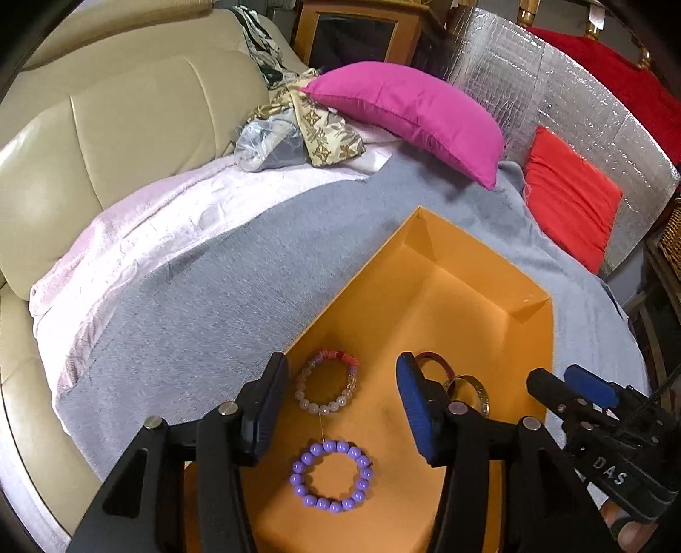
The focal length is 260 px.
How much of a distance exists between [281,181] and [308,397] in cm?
33.3

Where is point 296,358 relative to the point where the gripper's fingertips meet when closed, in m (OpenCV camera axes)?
(-0.029, 0.010, 0.041)

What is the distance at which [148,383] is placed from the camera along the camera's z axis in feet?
0.555

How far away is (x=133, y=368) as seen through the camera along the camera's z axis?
0.566 ft

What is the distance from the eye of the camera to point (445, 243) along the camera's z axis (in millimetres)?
283

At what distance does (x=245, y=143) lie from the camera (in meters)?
0.386

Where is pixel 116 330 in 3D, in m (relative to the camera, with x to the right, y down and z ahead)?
(-0.219, 0.038, 0.186)

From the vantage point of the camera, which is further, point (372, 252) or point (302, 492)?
point (372, 252)

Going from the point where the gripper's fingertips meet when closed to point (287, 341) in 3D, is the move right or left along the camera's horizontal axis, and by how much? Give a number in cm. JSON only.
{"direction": "left", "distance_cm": 4.4}

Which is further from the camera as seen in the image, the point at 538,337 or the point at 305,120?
the point at 305,120

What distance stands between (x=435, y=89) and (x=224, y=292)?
18.57 inches

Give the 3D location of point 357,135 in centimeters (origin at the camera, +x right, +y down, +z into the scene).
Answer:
(3.5, -30.5, 44.2)

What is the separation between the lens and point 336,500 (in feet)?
0.462

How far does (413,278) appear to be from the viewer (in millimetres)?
284

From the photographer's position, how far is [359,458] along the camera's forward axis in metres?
0.158

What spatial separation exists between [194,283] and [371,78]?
1.425 ft

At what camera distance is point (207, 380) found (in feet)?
0.601

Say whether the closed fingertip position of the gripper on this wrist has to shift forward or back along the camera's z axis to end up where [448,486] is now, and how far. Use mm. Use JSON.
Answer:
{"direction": "back", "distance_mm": 83}

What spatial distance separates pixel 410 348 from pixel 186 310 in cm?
21.2

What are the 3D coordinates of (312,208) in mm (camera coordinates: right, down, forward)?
(-36, -111, 332)

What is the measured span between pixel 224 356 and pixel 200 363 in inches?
0.89

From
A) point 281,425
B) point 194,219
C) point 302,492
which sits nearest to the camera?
point 302,492

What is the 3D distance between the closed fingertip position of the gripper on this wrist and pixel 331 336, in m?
0.091

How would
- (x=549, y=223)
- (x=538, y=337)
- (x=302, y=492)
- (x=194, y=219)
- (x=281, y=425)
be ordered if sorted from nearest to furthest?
(x=302, y=492) → (x=281, y=425) → (x=538, y=337) → (x=194, y=219) → (x=549, y=223)

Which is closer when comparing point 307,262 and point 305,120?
point 307,262

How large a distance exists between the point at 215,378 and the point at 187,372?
0.086 ft

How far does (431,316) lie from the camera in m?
0.256
